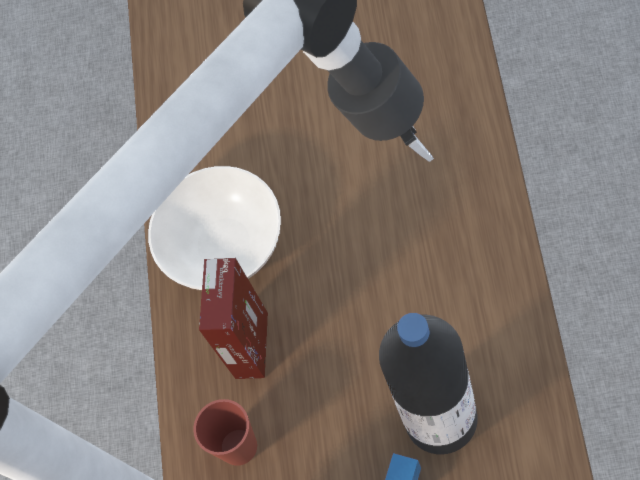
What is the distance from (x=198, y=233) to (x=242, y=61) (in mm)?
720

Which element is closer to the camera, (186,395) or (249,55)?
(249,55)

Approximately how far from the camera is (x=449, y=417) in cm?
136.2

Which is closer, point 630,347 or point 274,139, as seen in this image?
point 274,139

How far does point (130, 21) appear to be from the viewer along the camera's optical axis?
1.835 m

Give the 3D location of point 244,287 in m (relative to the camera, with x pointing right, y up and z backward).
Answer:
(-0.090, -0.056, -1.478)

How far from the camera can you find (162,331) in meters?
1.614

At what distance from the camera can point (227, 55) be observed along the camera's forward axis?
96.1 cm

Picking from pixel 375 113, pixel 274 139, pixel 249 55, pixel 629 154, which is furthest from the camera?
pixel 629 154

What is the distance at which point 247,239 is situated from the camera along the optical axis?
64.73 inches

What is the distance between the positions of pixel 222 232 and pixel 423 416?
0.441 metres

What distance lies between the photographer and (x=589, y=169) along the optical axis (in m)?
2.599

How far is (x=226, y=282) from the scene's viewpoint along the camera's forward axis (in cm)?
143.0

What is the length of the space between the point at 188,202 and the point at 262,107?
0.588ft

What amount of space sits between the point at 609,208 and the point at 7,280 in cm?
191.0

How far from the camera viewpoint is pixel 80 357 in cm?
262.5

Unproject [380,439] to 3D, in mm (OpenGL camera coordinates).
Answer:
(73, -241, -1503)
